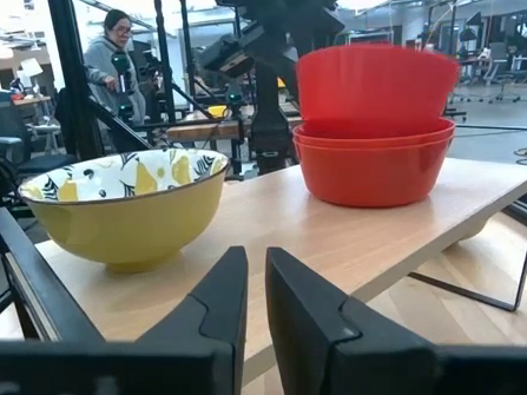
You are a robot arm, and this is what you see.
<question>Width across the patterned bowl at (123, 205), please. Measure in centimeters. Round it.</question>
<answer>Around 9 centimeters.</answer>
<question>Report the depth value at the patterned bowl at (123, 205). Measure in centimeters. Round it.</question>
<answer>Around 17 centimeters.</answer>
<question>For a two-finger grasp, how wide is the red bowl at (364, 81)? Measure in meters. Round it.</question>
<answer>Around 0.05 meters.</answer>
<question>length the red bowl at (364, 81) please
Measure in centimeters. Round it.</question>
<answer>Around 11 centimeters.</answer>
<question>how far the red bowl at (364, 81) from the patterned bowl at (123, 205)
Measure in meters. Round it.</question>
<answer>Around 0.19 meters.</answer>
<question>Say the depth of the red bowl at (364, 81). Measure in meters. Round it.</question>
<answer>Around 0.26 meters.</answer>
